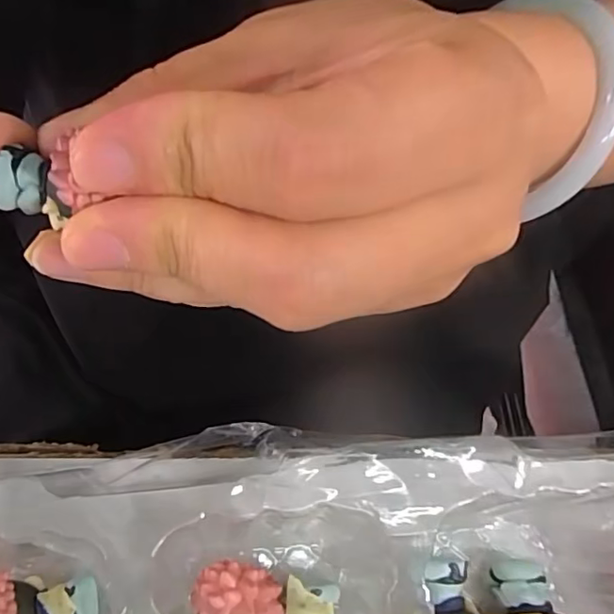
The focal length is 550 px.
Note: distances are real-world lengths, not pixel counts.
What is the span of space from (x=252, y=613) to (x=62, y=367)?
0.224 metres

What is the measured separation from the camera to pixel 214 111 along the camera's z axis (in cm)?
8.2

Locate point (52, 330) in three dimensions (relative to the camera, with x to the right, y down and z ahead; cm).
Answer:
(-14.6, 1.3, 29.2)

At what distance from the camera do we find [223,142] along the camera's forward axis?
0.267 ft

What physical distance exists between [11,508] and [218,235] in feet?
0.306

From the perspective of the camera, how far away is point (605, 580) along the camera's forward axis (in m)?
0.132

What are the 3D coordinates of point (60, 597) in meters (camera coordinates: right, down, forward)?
(-0.053, 0.062, 0.102)

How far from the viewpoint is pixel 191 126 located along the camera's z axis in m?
0.083

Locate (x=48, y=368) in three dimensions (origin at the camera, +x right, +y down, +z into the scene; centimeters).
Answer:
(-14.7, 3.4, 28.7)

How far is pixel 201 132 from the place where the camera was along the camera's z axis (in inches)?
3.25

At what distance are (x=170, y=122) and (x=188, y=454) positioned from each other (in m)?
0.080

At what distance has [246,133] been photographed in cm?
8.0

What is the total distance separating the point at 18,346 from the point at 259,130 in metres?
0.272

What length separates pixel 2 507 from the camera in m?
0.122

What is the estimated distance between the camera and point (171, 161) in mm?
84

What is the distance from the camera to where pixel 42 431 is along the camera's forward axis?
27.2 centimetres
